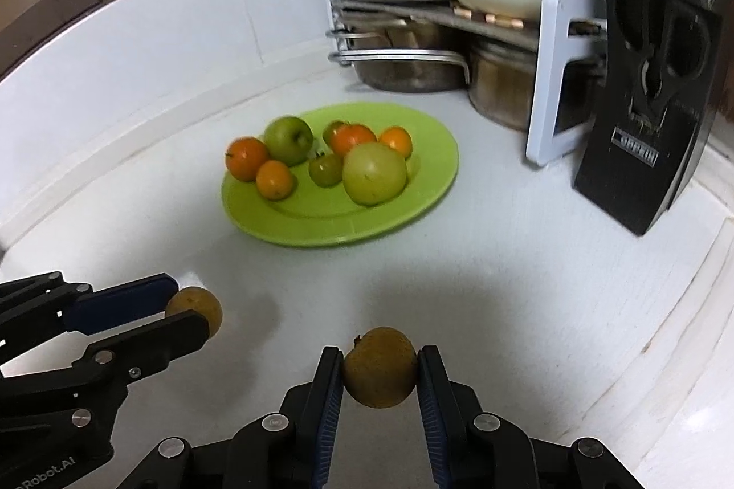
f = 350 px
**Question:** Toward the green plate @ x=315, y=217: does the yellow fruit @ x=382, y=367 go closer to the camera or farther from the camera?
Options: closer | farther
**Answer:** farther

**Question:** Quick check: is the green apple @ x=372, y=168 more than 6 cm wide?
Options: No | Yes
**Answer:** No

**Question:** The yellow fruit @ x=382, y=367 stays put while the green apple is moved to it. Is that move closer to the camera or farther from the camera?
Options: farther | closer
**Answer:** closer

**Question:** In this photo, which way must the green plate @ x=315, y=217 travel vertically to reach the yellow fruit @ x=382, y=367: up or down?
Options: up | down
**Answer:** down

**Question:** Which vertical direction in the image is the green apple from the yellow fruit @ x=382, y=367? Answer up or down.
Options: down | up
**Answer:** up

